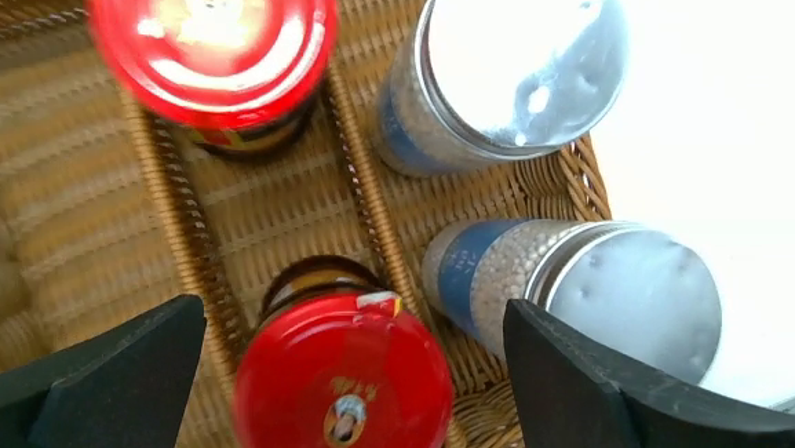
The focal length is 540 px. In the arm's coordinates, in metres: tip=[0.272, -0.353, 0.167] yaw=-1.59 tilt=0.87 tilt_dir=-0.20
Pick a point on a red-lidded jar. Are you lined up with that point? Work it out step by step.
Red-lidded jar: at (342, 399)
Going straight down, the gripper lands at: (344, 304)
Gap right in the image ≈ 0.000 m
Gap up in the image ≈ -0.029 m
Image right, in the arm's axes = (cos(yaw), sin(yaw)) = (cos(-1.59), sin(-1.59)) = (-0.019, -1.000)
Image up, in the arm's axes = (-sin(yaw), cos(yaw)) = (1.000, -0.019)
Move = gap right × image right + gap up × image up = 0.000 × (-0.019, -1.000) + (-0.029) × (1.000, -0.019) = (-0.029, 0.001) m
New position = tip + move = (0.272, -0.353) + (-0.029, 0.001) = (0.243, -0.352) m
Length of the move = √((-0.029)² + 0.001²) = 0.029 m
Lined up (within 0.02 m)? 0.029 ≥ 0.02, so no
